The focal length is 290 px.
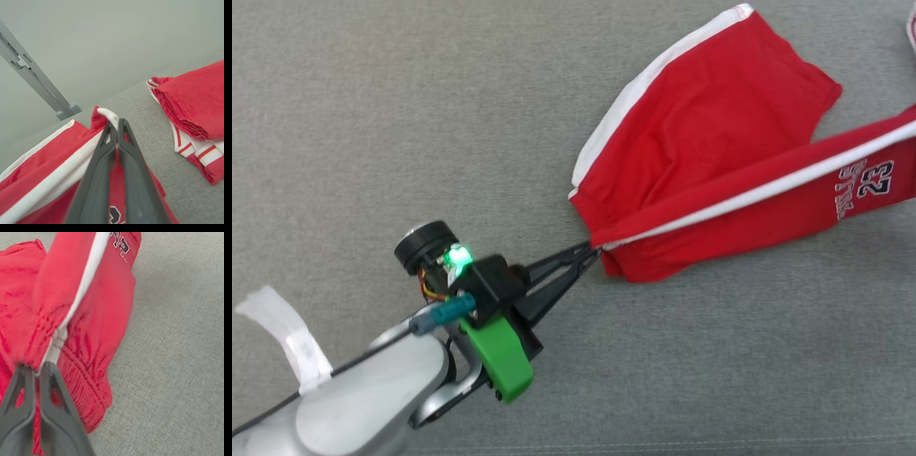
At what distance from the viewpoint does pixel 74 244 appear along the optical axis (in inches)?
5.17

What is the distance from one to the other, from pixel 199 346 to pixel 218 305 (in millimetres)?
83

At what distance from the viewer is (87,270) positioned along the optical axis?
12.9 cm

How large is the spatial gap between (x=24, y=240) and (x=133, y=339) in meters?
0.25

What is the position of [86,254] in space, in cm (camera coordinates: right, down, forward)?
(-1.1, -4.0, 13.0)

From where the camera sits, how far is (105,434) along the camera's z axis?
0.21 metres

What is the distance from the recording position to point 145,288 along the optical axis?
0.36 m

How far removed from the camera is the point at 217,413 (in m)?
0.26

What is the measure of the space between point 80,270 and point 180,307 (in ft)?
0.80

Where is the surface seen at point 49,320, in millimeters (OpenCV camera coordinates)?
(-24, -10, 113)

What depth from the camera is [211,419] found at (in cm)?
25.7

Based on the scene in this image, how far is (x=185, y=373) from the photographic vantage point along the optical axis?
28.1 cm

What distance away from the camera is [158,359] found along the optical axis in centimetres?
28.3

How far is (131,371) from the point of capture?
26.4 cm

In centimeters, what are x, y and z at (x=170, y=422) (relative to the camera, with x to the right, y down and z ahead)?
(4.3, 6.0, 23.9)
